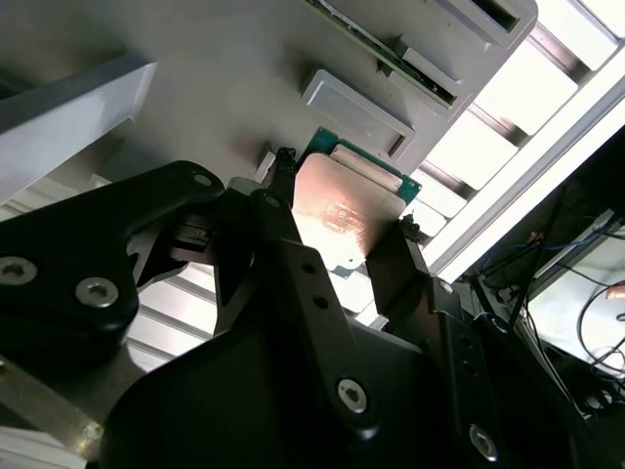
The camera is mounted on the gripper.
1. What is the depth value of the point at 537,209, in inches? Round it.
47 in.
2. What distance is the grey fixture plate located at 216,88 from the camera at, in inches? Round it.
8 in.
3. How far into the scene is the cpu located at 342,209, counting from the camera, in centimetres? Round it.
14 cm.
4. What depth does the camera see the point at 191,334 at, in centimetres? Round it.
30 cm.
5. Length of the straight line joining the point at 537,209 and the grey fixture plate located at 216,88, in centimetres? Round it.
126 cm.
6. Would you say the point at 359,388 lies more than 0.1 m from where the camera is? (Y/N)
N.
